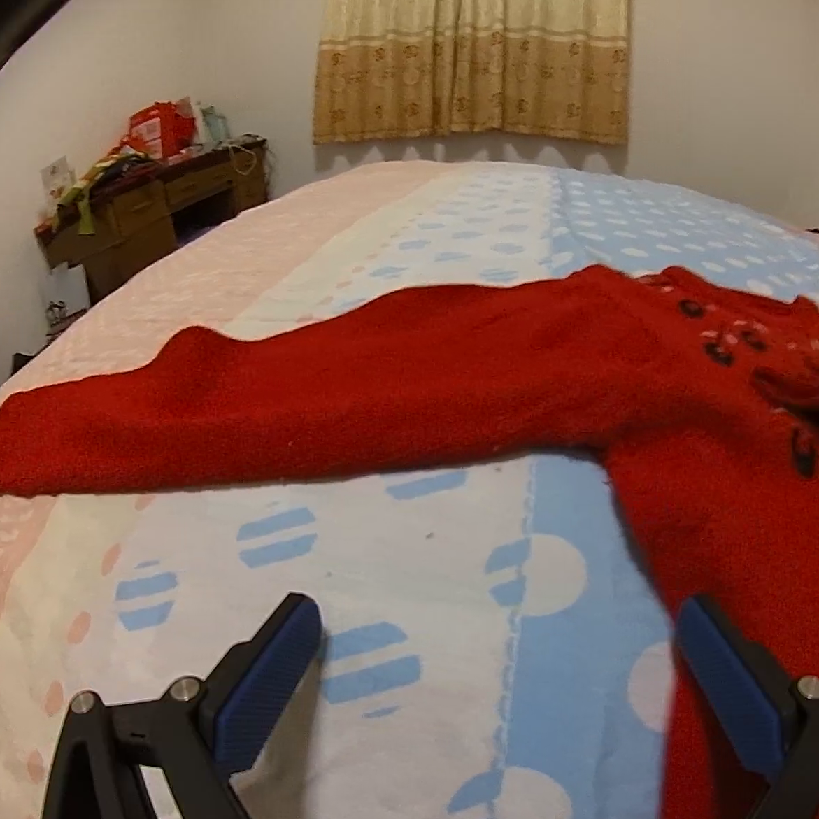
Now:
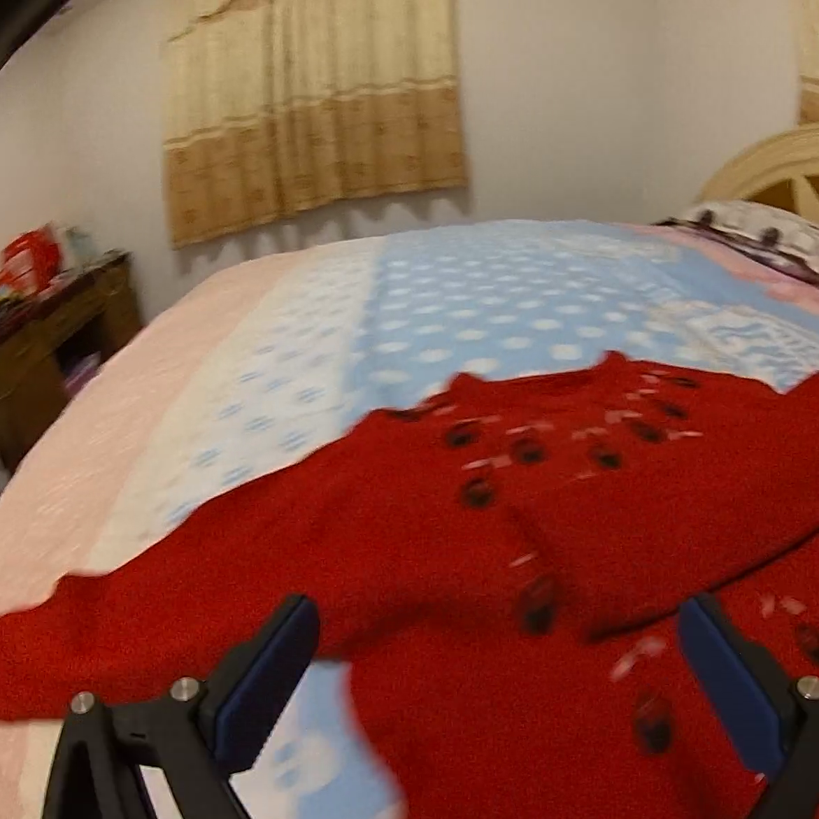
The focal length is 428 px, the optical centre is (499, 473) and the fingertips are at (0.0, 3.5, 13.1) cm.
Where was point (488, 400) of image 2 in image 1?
[704, 294]
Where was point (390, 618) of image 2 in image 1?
[652, 422]
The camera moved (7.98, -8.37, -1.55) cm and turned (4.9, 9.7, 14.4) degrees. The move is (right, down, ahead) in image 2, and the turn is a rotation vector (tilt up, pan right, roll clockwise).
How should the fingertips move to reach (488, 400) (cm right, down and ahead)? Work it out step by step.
Same point in image 1: (704, 294)
Lens distortion: too large to triangulate
Depth by eye ~ 32.4 cm
Right of the camera = (x - centre x) * depth / focal length = (488 - 499) * 32.4 / 428 = -0.8 cm
Down from the camera = (y - centre y) * depth / focal length = (400 - 473) * 32.4 / 428 = -5.5 cm
From the fingertips = (right, down, depth) - fingertips = (-0.8, -5.5, 32.4) - (0.0, 3.5, 13.1) = (-0.8, -9.0, 19.3) cm
If I closed now, would that point be between the fingertips? no
